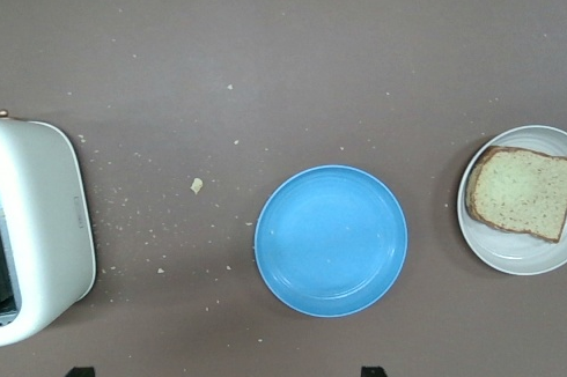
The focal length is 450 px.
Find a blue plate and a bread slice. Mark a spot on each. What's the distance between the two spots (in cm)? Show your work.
Blue plate: pixel (330, 235), depth ≈ 59.7 cm
Bread slice: pixel (521, 190), depth ≈ 58.8 cm
Offset in the image plane ≈ 25.8 cm
Depth offset = 59.7 - 58.8 = 0.9 cm
Straight-line distance = √(offset in the image plane² + depth offset²) = √(25.8² + 0.9²) = 25.8 cm
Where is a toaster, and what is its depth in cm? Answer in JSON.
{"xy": [4, 171], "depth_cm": 41.2}
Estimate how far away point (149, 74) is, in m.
0.565
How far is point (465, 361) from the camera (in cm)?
63.3
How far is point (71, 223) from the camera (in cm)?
51.0
